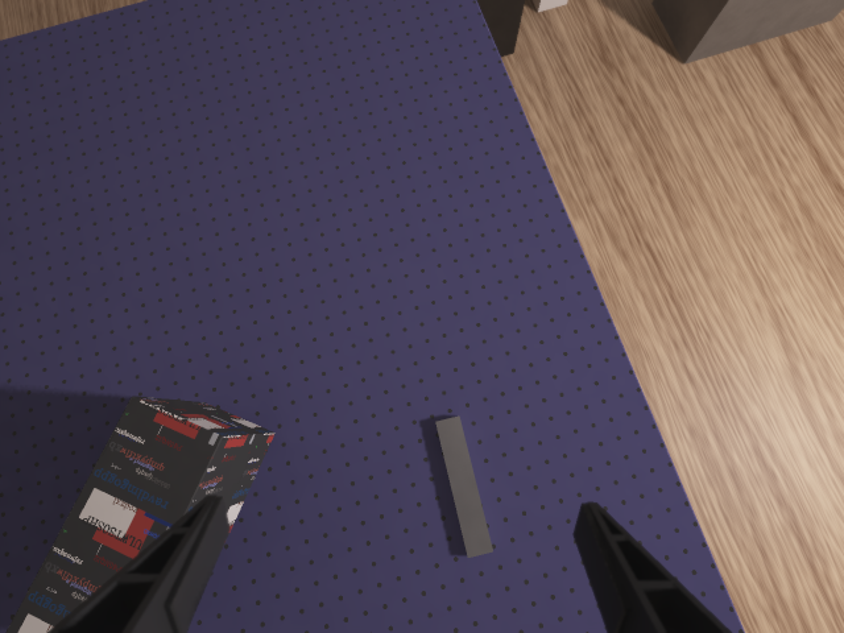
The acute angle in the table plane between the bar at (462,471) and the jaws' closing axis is 75 degrees.
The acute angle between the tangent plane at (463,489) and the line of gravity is 90 degrees.
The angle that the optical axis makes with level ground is 77 degrees.
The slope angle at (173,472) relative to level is 0 degrees.
